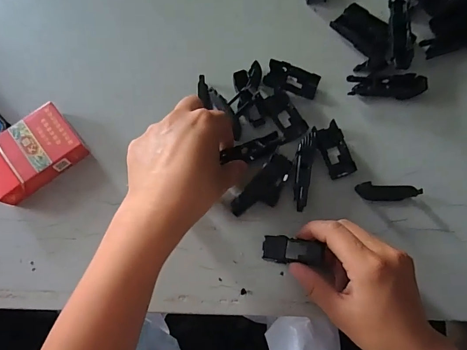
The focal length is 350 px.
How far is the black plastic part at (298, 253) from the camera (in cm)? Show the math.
Edges: (262, 246), (325, 256)
Real size: about 5.4 cm
Apparent size = sqrt((325 - 262)^2 + (256 - 246)^2) = 64 px
Distance = focal length * real size / apparent size = 350 * 5.4 / 64 = 29.5 cm
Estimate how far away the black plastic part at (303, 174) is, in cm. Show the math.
Edges: (313, 127), (297, 211)
Real size: about 7.9 cm
Apparent size = sqrt((313 - 297)^2 + (211 - 127)^2) = 86 px
Distance = focal length * real size / apparent size = 350 * 7.9 / 86 = 32.2 cm
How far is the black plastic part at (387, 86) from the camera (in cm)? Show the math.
Edges: (348, 92), (427, 89)
Real size: about 7.8 cm
Apparent size = sqrt((427 - 348)^2 + (92 - 89)^2) = 79 px
Distance = focal length * real size / apparent size = 350 * 7.8 / 79 = 34.6 cm
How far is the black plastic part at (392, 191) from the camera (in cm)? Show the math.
Edges: (354, 187), (421, 194)
Real size: about 6.2 cm
Apparent size = sqrt((421 - 354)^2 + (194 - 187)^2) = 67 px
Distance = focal length * real size / apparent size = 350 * 6.2 / 67 = 32.4 cm
